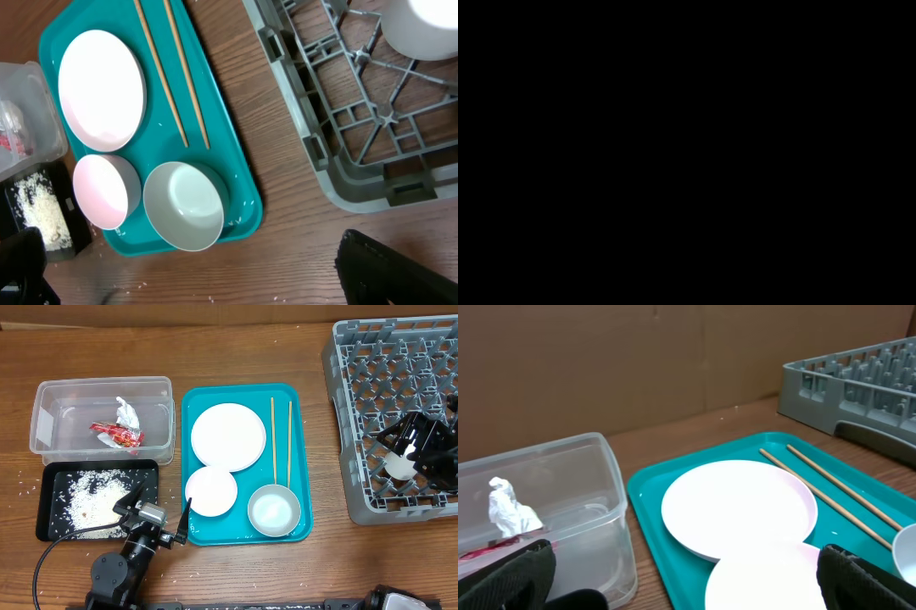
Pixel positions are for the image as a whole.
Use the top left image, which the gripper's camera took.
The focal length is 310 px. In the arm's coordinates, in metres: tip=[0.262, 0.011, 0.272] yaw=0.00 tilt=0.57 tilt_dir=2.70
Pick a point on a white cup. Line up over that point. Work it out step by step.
White cup: pixel (444, 8)
Spot straight below the gripper: (302, 139)
Offset right in the image ≈ 0.075 m
Offset up in the image ≈ 0.089 m
Image right, in the arm's axes = (cos(yaw), sin(yaw)) = (cos(0.00), sin(0.00)) = (1.000, 0.000)
Image up, in the arm's axes = (-sin(yaw), cos(yaw)) = (0.000, 1.000)
Move = offset right × image right + offset up × image up = 0.075 × (1.000, 0.000) + 0.089 × (0.000, 1.000) = (0.075, 0.089) m
Target = tip + move = (0.262, 0.011) + (0.075, 0.089) = (0.337, 0.100) m
Distance to move = √(0.075² + 0.089²) = 0.116 m
Lined up already (within 0.02 m)? 0.116 ≥ 0.02, so no
